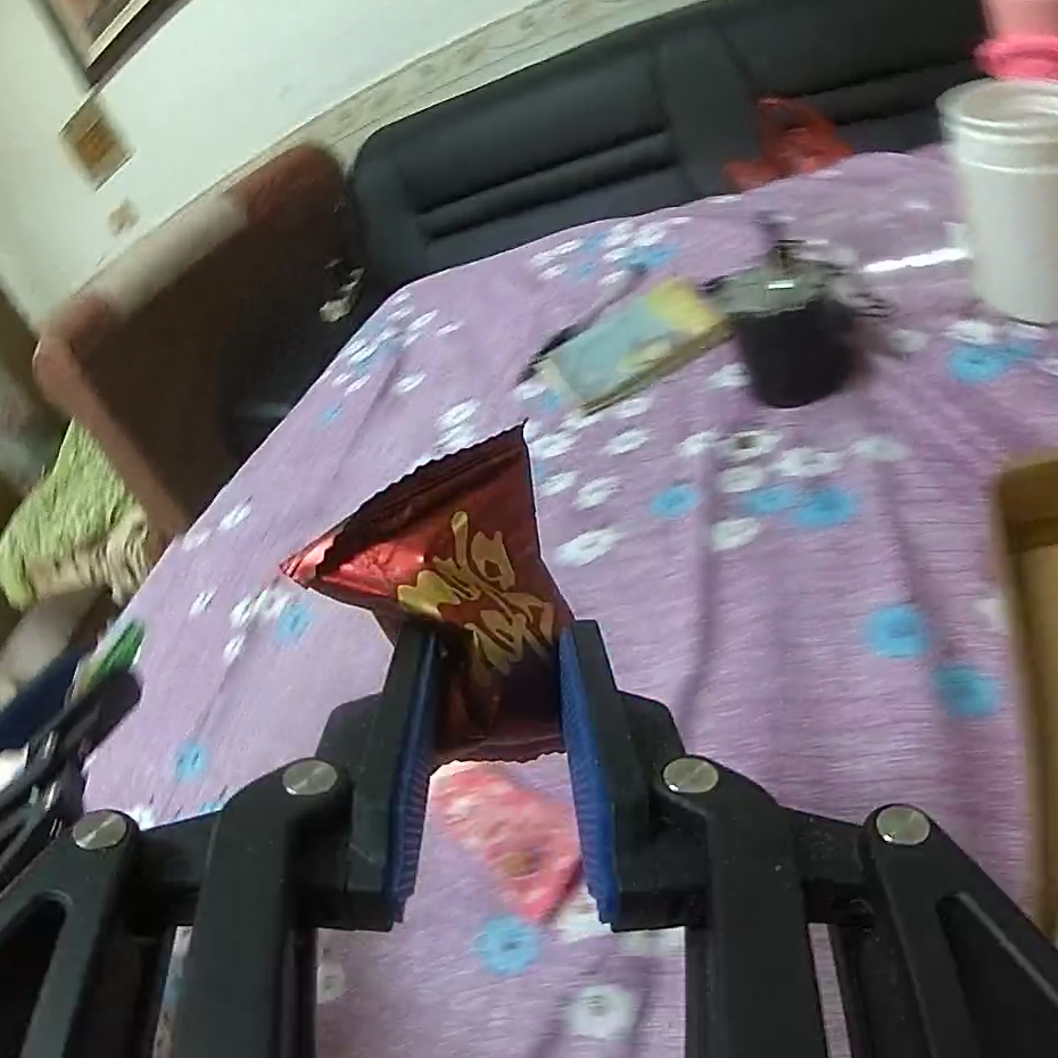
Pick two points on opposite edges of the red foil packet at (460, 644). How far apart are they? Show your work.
Actual size ≈ 5.3 cm
Edge pixels: (394, 482), (507, 758)
Size in the image = √((507 - 394)² + (758 - 482)²) = 298 px
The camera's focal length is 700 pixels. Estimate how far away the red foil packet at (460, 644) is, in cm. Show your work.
Depth = focal length · actual size / size in the image = 700 · 5.3 / 298 = 12.4 cm
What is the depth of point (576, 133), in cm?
131.5
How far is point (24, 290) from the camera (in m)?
2.745
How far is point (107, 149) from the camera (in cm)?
203.7
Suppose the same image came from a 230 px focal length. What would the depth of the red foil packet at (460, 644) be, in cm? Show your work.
Depth = focal length · actual size / size in the image = 230 · 5.3 / 298 = 4.1 cm
